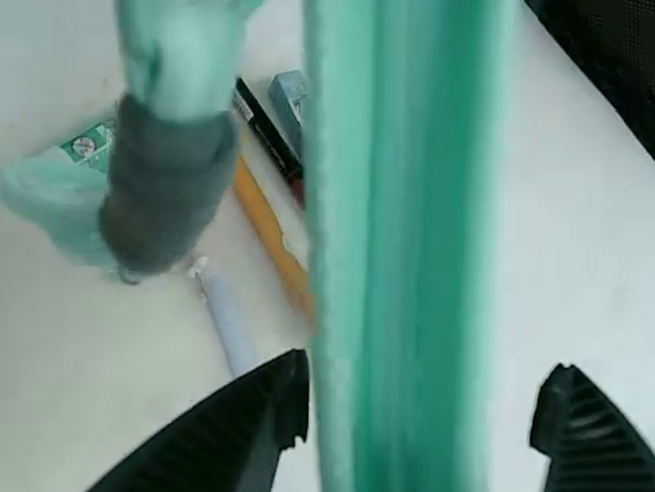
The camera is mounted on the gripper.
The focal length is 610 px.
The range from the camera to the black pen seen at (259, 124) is 32.3 cm.
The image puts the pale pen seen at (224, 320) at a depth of 28.4 cm.
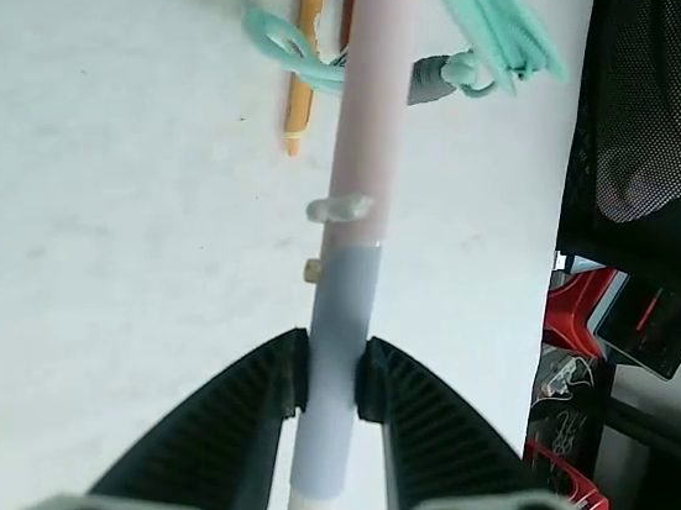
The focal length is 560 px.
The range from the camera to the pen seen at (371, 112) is 12.5 cm.
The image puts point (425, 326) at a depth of 45.0 cm.
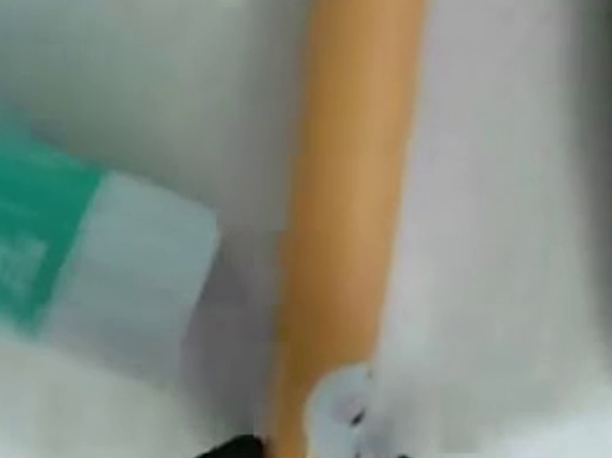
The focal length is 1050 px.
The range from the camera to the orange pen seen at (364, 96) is 12.0 cm.
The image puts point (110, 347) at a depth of 11.6 cm.
